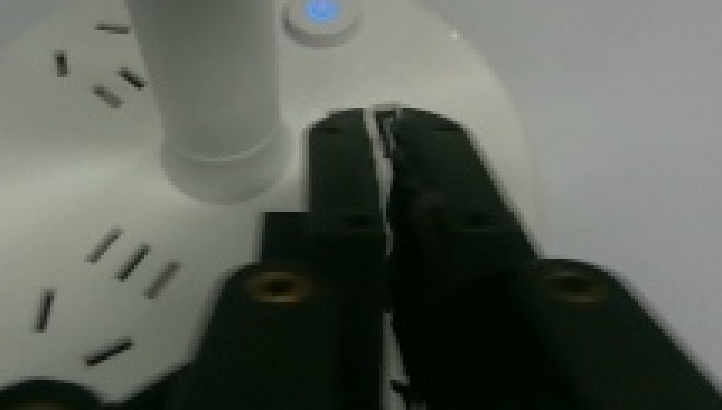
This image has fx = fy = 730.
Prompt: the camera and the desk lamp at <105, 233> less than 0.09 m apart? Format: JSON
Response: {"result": false}

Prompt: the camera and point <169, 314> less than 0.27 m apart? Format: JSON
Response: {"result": true}

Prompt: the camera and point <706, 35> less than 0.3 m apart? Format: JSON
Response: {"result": true}

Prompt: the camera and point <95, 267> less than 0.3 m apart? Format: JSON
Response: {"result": true}

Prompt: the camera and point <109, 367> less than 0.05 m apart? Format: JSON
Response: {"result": false}

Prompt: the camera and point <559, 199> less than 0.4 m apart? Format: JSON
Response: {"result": true}

